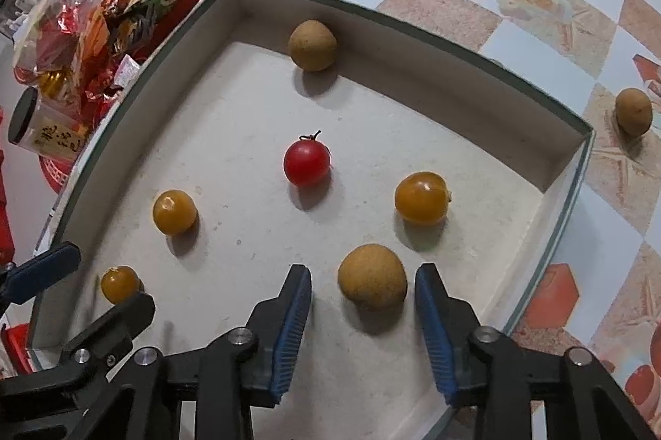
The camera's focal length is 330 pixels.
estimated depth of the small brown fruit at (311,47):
5.7 inches
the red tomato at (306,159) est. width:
0.8 inches
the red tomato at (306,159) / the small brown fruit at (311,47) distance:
2.3 inches
